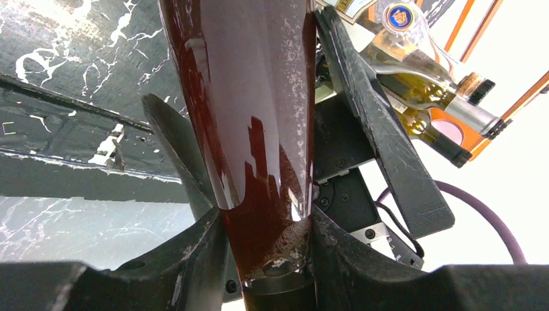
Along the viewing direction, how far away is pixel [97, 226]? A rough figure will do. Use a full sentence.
Pixel [97, 226] sits 423 millimeters from the camera.
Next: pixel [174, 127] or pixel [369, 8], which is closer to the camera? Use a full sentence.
Looking at pixel [174, 127] and pixel [369, 8], what sits nearer the lens is pixel [174, 127].
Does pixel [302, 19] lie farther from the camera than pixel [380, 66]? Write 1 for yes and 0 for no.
0
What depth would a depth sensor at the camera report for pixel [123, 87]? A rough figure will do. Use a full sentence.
Pixel [123, 87] has a depth from the camera of 304 millimeters.
